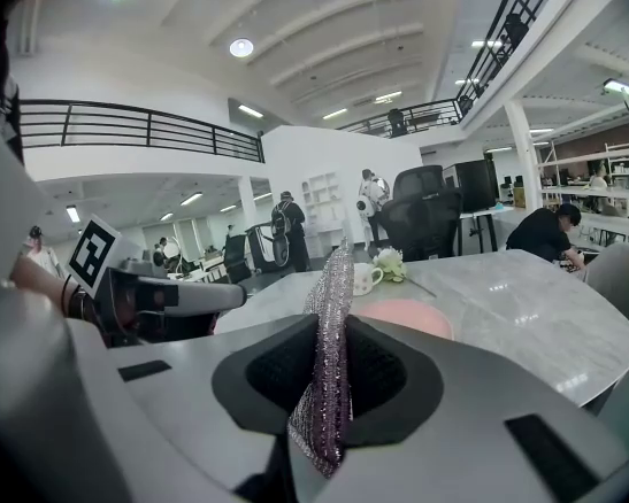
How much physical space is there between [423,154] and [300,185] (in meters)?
3.53

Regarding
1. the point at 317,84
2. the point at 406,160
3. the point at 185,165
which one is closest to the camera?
the point at 185,165

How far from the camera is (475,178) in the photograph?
1.14m

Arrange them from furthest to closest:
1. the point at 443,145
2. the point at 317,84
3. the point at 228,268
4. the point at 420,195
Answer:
the point at 317,84, the point at 443,145, the point at 228,268, the point at 420,195

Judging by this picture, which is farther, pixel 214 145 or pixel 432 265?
pixel 214 145

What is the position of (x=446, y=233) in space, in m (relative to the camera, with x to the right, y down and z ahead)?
(0.800, -0.093, 0.887)

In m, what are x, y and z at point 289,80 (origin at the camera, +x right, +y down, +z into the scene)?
(-0.870, -4.894, 3.702)

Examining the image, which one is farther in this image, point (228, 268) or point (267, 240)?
point (267, 240)

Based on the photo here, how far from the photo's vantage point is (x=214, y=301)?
156mm

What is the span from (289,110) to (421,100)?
4.19m

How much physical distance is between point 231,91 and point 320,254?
4.72 meters

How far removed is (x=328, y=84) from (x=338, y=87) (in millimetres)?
362

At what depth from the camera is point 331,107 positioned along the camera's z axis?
14.390ft

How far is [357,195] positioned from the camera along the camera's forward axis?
3.71 metres

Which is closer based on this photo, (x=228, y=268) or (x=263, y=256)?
(x=228, y=268)

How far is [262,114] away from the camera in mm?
4102

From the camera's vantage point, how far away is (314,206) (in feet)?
13.63

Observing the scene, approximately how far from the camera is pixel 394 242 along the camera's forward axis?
96.2 centimetres

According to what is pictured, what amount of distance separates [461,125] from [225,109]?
19.613ft

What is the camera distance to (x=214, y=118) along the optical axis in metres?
3.05

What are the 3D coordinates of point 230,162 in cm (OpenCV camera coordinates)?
(-198.2, -200.1, 355.9)

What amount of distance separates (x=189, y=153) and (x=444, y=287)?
13.646 ft

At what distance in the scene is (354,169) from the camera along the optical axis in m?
3.56
